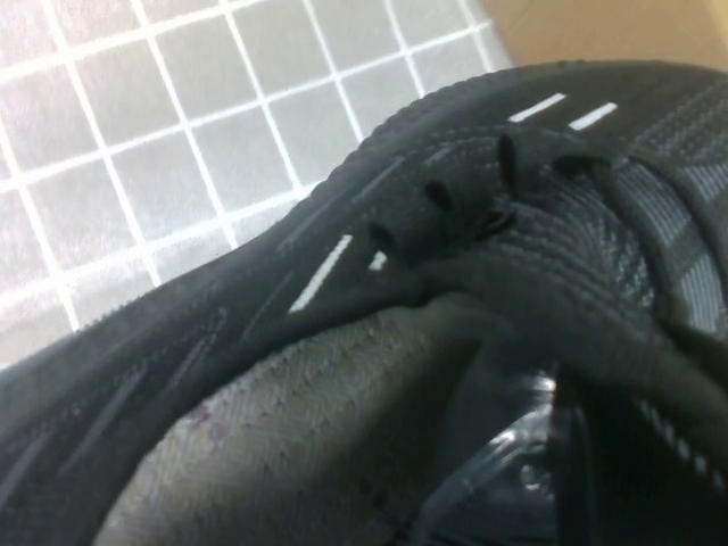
> what is distance of the point at (237, 213) to the camera
[centimeters]
33.0 cm.
> How far apart, point to point, are the point at (237, 213) and the point at (76, 275) in centimeters?
Roughly 7.8 cm.
> What depth would a depth sensor at the camera report for the point at (137, 65) in centimeters?
I'd estimate 32.8 cm.
> Given 70 cm, is the point at (76, 275) nearer the camera than that? Answer yes or no.
Yes
> The point at (251, 181) — depth in centimeters?
Looks like 33.3 cm.
> How far off is the point at (375, 100) from whoever took this picture in centimeters?
Somewhere near 34.8 cm.
> how far is the point at (251, 181) from the point at (55, 91) in real life
[centimeters]
Estimated: 9.8 cm.
